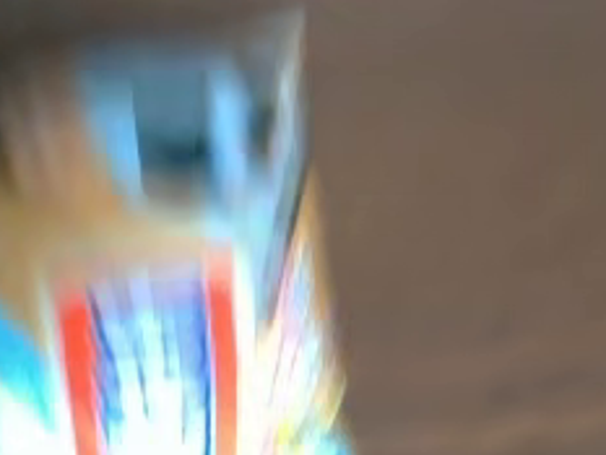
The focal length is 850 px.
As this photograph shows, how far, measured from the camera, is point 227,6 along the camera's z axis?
0.277m

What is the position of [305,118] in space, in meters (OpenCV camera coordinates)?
(0.000, -0.035, 0.279)

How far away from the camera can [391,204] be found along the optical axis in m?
0.285

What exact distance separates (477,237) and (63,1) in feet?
0.510

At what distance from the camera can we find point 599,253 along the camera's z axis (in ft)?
1.044

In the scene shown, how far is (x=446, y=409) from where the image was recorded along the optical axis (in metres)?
0.275

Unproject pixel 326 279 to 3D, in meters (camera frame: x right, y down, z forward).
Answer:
(0.007, 0.017, 0.268)

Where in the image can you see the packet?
(113, 315)

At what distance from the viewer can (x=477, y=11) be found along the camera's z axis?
1.053 ft

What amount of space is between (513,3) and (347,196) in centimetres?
10.8

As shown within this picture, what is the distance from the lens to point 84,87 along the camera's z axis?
249 millimetres

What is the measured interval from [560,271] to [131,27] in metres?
0.169

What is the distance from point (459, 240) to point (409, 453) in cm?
7.4

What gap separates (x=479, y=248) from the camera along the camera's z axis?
0.970 feet

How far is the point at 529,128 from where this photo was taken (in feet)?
1.043
